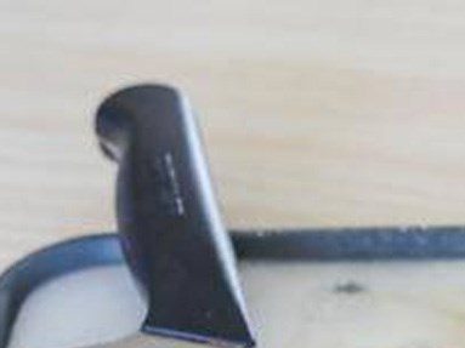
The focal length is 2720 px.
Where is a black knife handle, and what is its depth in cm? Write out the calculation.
Pixel: (170, 217)
Endpoints: (134, 86), (209, 341)
Span in the image = √((209 − 134)² + (341 − 86)²) = 266 px
Actual span ≈ 10.5 cm
Distance = focal length × actual span ÷ span in the image = 2720 × 10.5 ÷ 266 = 107.4 cm
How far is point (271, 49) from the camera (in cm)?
126.3
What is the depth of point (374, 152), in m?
1.197
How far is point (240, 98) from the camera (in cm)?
123.7
